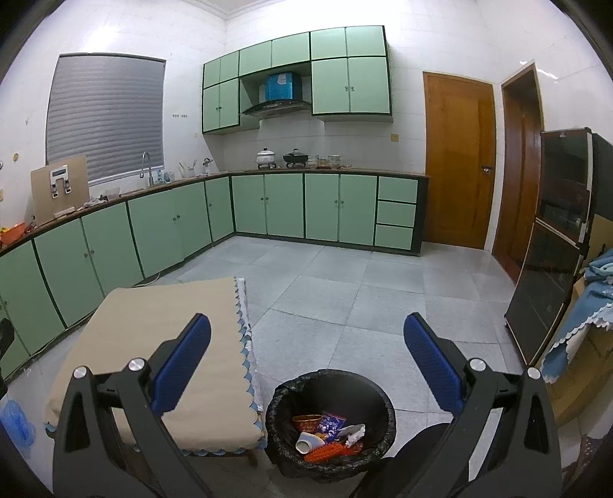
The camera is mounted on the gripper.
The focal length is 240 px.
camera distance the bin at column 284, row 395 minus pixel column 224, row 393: 0.7ft
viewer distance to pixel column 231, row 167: 10.0ft
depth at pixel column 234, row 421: 1.0ft
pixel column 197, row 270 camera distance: 6.4ft
